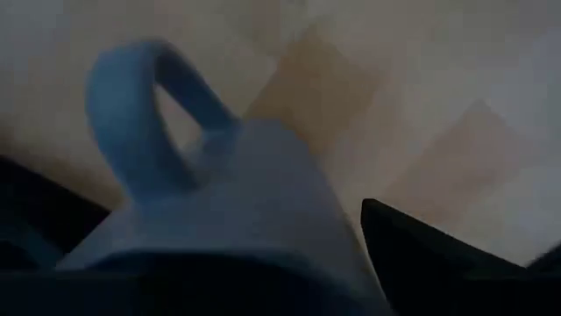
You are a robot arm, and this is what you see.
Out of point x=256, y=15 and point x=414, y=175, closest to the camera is point x=256, y=15.
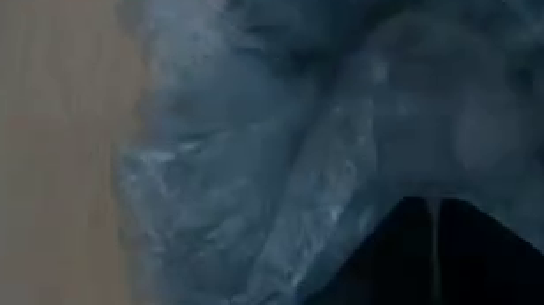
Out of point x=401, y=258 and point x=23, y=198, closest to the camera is point x=401, y=258.
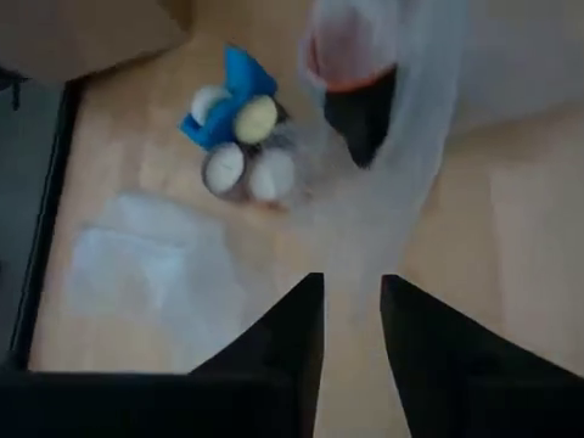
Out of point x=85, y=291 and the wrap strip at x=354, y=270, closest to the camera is the wrap strip at x=354, y=270.
